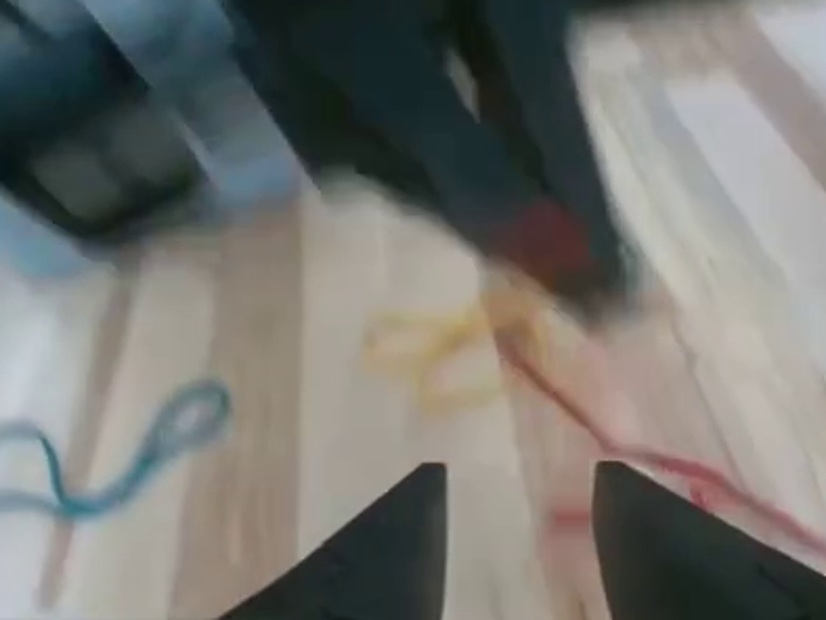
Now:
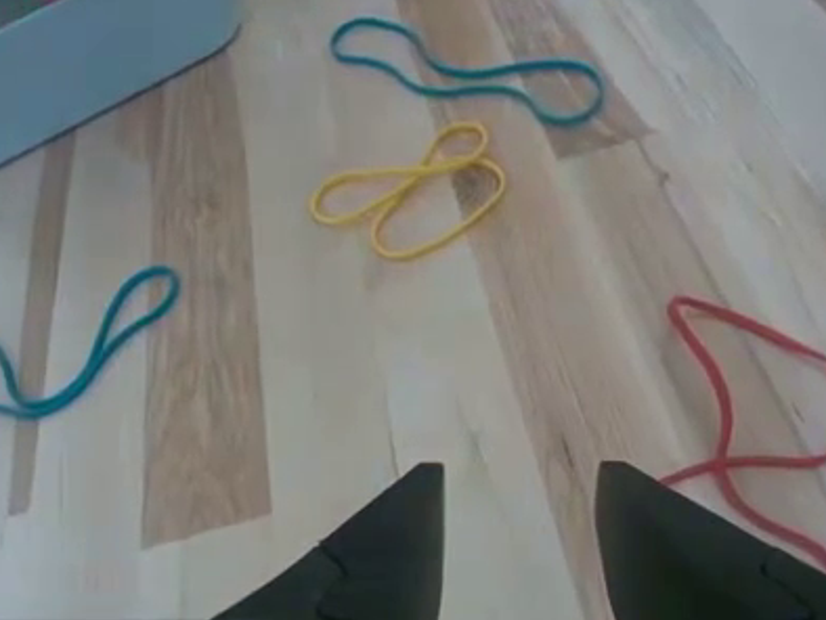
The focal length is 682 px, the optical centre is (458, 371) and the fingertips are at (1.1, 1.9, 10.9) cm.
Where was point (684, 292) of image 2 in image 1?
[703, 464]
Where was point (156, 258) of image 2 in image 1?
[210, 376]
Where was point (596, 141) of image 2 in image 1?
[632, 316]
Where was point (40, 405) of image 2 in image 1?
[80, 504]
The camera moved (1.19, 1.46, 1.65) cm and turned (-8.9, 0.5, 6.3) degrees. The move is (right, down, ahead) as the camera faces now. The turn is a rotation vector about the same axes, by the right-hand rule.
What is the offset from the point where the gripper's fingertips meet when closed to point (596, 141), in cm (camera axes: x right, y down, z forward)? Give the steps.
In image 1: (632, 316)
Lens distortion: small
Without the rotation = (632, 316) rotated by (8.9, -0.5, -6.3) degrees = (617, 188)
Disparity in y = 188 - 141 = 47 px
Pixels from centre = 188 - 371 = -183 px
Depth = (focal length · move down - pixels from centre · move ahead) / disparity = (682 · 1.46 - (-183) · 1.65) / 47 = (995.72 - (-301.95)) / 47 = 1297.67 / 47 = 27.6 cm
Right of the camera = (x - centre x) · depth / focal length = (596 - 458) · 27.6 / 682 = 5.6 cm
Down from the camera = (y - centre y) · depth / focal length = (141 - 371) · 27.6 / 682 = -9.3 cm
From the fingertips = (right, down, depth) - fingertips = (5.6, -9.3, 27.6) - (1.1, 1.9, 10.9) = (4.5, -11.2, 16.7) cm
Would closing now pinch that exact spot? no
